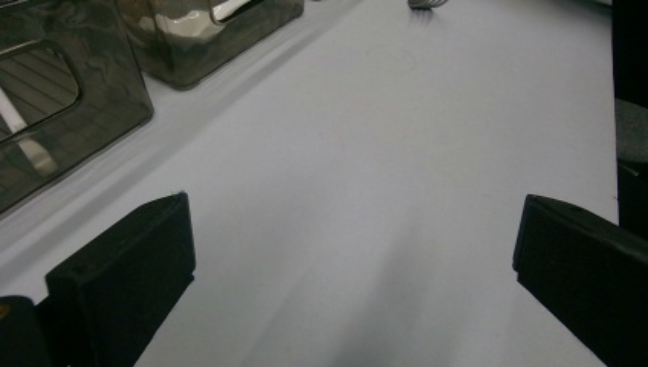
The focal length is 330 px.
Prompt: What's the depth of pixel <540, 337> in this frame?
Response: 13.9 cm.

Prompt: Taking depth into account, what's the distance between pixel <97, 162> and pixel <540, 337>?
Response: 22.8 cm.

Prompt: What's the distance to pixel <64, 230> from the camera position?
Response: 15.0 cm.

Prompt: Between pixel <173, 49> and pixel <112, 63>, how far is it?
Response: 4.1 cm.

